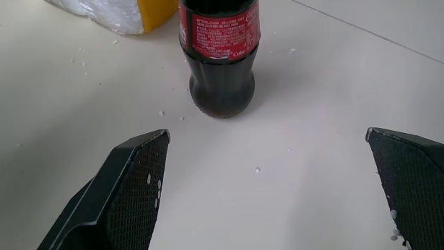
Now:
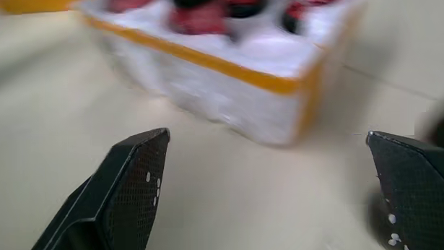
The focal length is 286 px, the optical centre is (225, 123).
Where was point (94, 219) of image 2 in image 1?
on the gripper
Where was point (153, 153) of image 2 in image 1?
on the gripper
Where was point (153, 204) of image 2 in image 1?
on the gripper
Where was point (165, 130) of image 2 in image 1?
on the gripper
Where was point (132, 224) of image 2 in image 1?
on the gripper
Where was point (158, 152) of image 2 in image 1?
on the gripper
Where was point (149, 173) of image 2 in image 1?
on the gripper
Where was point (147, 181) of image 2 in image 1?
on the gripper
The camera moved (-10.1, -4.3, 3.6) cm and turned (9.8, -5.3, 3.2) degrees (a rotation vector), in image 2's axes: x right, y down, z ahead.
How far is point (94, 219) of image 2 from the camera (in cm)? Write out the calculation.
Same point in image 1: it moves with the camera, so can't triangulate
Estimated depth ≈ 5.5 cm
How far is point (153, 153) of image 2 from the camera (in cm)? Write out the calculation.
Same point in image 1: it moves with the camera, so can't triangulate
Estimated depth ≈ 8.5 cm
